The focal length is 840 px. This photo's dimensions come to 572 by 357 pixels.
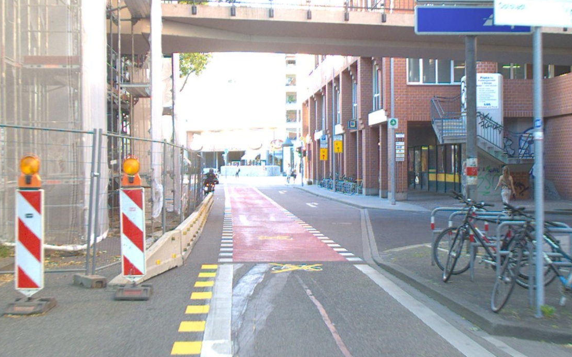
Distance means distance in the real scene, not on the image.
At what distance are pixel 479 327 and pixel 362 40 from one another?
54.4ft

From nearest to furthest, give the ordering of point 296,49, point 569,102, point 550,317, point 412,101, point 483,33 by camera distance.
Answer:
1. point 550,317
2. point 483,33
3. point 296,49
4. point 569,102
5. point 412,101

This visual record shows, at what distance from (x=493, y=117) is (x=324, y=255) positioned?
22.1 meters

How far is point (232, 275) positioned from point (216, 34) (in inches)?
489

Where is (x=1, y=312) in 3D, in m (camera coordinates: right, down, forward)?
(-3.11, 1.39, 9.26)

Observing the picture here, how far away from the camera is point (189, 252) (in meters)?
14.1

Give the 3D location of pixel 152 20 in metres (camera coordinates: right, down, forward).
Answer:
(-3.08, -3.48, 19.36)

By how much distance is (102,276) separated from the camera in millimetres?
12402

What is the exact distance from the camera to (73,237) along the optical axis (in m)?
18.2

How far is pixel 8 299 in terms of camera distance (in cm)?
934

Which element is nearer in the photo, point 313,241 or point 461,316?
point 461,316

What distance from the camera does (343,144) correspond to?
54249 millimetres

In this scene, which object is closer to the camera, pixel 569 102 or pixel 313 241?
pixel 313 241

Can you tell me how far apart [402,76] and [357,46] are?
1564 centimetres

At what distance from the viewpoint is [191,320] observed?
880 centimetres

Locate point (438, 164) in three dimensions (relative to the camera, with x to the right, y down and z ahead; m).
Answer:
(8.71, -0.78, 47.60)

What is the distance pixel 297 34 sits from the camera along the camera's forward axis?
23.8 m

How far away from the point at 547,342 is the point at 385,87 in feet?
106

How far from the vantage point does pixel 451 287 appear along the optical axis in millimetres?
10580

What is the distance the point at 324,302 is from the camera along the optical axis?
10.1 m

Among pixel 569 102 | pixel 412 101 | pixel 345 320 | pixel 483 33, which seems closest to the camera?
pixel 345 320

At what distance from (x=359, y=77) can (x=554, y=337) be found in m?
40.4

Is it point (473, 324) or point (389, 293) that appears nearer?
point (473, 324)
